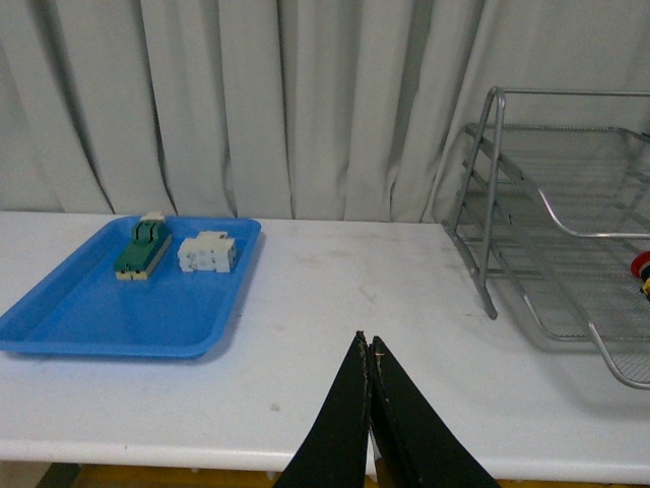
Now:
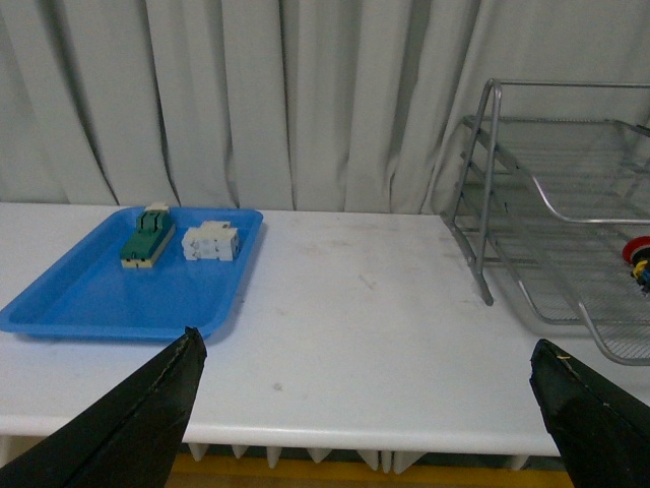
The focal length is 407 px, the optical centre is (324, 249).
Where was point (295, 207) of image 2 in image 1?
[293, 216]
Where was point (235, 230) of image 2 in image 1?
[232, 240]
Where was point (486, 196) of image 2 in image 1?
[490, 207]
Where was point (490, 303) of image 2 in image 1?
[493, 317]
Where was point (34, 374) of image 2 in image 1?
[22, 394]
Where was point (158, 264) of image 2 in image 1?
[154, 276]
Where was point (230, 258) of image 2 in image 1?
[227, 270]
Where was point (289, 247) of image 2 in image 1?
[288, 258]
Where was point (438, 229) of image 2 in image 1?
[439, 238]
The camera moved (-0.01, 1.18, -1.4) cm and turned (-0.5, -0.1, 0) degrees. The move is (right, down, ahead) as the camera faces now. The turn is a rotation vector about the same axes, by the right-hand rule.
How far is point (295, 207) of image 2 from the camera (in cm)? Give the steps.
Same point in image 1: (293, 216)
Lens distortion: small
Corrected for the turn = (293, 216) rotated by (0.5, 0.1, 0) degrees = (294, 212)
Shift in y = 212 - 207 = 5 px, too small to triangulate
Estimated depth ≈ 76.0 cm
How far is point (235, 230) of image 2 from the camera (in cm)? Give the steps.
Same point in image 1: (232, 240)
Lens distortion: small
Corrected for the turn = (232, 240) rotated by (0.5, 0.1, 0) degrees = (233, 236)
Shift in y = 236 - 230 = 6 px, too small to triangulate
Estimated depth ≈ 65.8 cm
